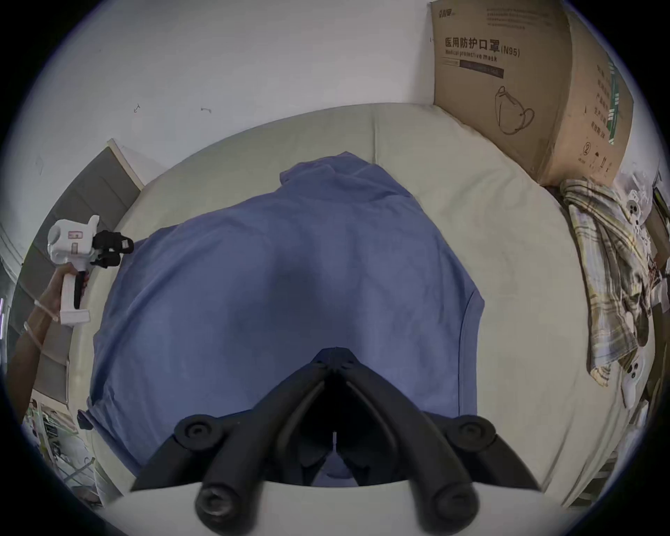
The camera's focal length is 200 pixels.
Quick one: depth of point [237, 256], in millimeters? A rough figure will do.
=> 220
Is point [369, 313] or point [259, 128] the nearer one?
=> point [369, 313]
How far off is point [396, 290] from whoever took this picture, in millimeters? A rough figure will do.
=> 176
So how far away from us is point [446, 151] in this picture, in millimeters? A rough figure will do.
=> 309
Based on this photo, what's the distance between point [369, 313] and point [245, 326], in millimeters? A rough figure will do.
=> 121
Using depth, how far is point [446, 151] from point [259, 128], in millimeters? A rough figure will do.
=> 639
I need to know: is point [245, 326] over 120 mm from the camera?
=> yes
Could you estimate how far point [319, 134] is from the camera, in millimeters? A rough figure will do.
=> 424
